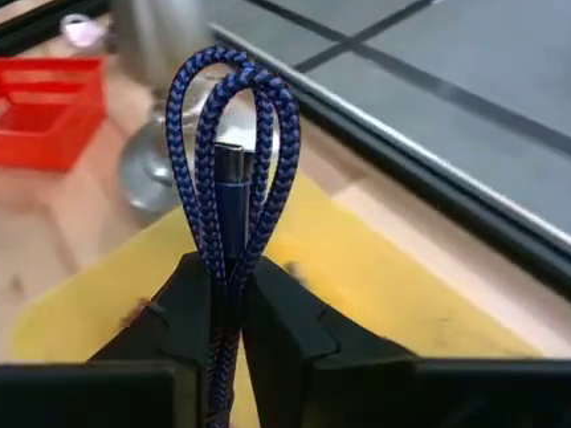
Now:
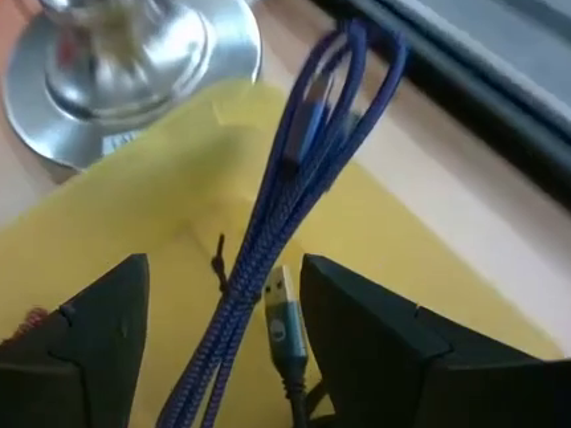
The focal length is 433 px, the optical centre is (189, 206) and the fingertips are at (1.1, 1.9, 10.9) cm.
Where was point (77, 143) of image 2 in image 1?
[164, 200]
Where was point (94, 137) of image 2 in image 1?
[174, 196]
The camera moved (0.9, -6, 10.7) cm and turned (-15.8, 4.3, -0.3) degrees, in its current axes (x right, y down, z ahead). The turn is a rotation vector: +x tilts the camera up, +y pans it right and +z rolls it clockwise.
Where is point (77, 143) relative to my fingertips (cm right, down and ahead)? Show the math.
Same point in image 1: (164, 200)
Lens distortion: small
Without the rotation = (164, 200) rotated by (15.8, -4.3, 0.3) degrees = (130, 76)
Parallax in y = 76 - 143 = -67 px
Pixels from centre = 76 - 206 = -130 px
Depth = (focal length · move down - pixels from centre · move ahead) / parallax = (433 · (-6) - (-130) · 10.7) / (-67) = (-2598 - (-1391)) / (-67) = -1207 / (-67) = 18.0 cm
Right of the camera = (x - centre x) · depth / focal length = (77 - 189) · 18.0 / 433 = -4.7 cm
Down from the camera = (y - centre y) · depth / focal length = (143 - 206) · 18.0 / 433 = -2.6 cm
Offset = (right, down, depth) - fingertips = (-4.7, -2.6, 18.0) - (1.1, 1.9, 10.9) = (-5.8, -4.5, 7.1) cm
Is that point where the fingertips would close? no
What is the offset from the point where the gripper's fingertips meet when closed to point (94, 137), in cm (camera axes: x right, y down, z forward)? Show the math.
Same point in image 1: (174, 196)
Lens distortion: small
Without the rotation = (174, 196) rotated by (15.8, -4.3, 0.3) degrees = (140, 72)
Parallax in y = 72 - 137 = -65 px
Pixels from centre = 72 - 206 = -134 px
Depth = (focal length · move down - pixels from centre · move ahead) / parallax = (433 · (-6) - (-134) · 10.7) / (-65) = (-2598 - (-1433.8)) / (-65) = -1164.2 / (-65) = 17.9 cm
Right of the camera = (x - centre x) · depth / focal length = (94 - 189) · 17.9 / 433 = -3.9 cm
Down from the camera = (y - centre y) · depth / focal length = (137 - 206) · 17.9 / 433 = -2.9 cm
Offset = (right, down, depth) - fingertips = (-3.9, -2.9, 17.9) - (1.1, 1.9, 10.9) = (-5.0, -4.8, 7.0) cm
Is that point where the fingertips would close? no
